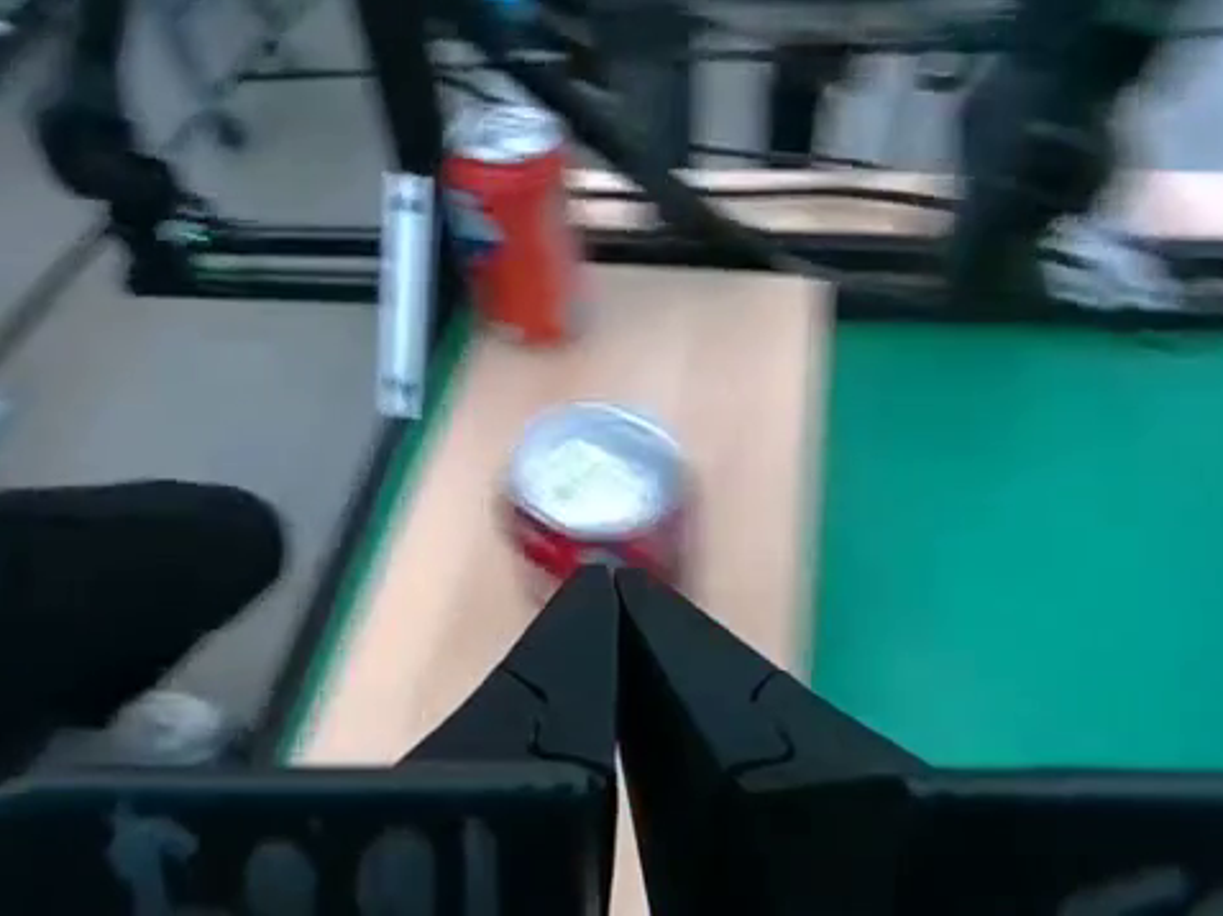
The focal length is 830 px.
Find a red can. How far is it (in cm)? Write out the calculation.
Pixel: (594, 469)
Opposite edges: (507, 493), (686, 493)
Size in pixels = 686 - 507 = 179 px
Actual size: about 5.8 cm
Distance = focal length * actual size / size in pixels = 830 * 5.8 / 179 = 26.9 cm
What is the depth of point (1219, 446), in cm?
43.6
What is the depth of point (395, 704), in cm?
35.3
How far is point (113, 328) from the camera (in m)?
2.007
